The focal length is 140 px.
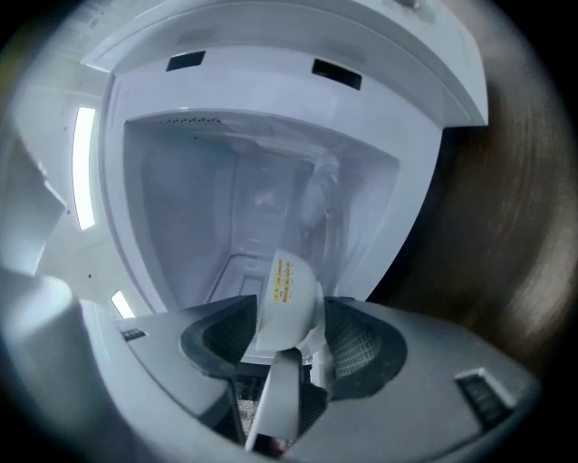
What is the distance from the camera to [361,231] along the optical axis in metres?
0.093

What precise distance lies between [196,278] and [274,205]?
23.9cm

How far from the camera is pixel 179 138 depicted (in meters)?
0.095

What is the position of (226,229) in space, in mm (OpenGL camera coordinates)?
(-157, 4, -323)

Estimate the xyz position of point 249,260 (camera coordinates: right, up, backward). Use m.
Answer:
(-0.113, -0.083, -0.379)

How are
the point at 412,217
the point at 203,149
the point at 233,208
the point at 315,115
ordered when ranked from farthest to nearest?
the point at 233,208
the point at 203,149
the point at 412,217
the point at 315,115

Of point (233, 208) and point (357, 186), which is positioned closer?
point (357, 186)

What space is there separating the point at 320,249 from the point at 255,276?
0.854 feet

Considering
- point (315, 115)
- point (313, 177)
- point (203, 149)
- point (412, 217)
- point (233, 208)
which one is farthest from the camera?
point (233, 208)

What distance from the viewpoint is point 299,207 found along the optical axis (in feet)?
1.017

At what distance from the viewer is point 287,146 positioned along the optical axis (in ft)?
0.369

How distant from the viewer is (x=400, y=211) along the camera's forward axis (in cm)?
7.1

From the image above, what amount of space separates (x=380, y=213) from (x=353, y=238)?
3.0 centimetres

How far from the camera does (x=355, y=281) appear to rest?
0.097m

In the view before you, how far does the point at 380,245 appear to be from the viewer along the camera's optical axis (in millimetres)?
82

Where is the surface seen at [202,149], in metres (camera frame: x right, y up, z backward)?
(-0.111, 0.104, -0.142)

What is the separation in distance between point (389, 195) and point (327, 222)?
8.0 cm

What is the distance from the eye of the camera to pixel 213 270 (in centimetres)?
27.0

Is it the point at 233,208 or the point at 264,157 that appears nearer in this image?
the point at 264,157

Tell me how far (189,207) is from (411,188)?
0.222 metres

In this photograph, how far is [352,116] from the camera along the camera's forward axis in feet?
0.160

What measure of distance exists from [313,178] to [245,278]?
294 mm

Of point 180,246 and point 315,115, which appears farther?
point 180,246
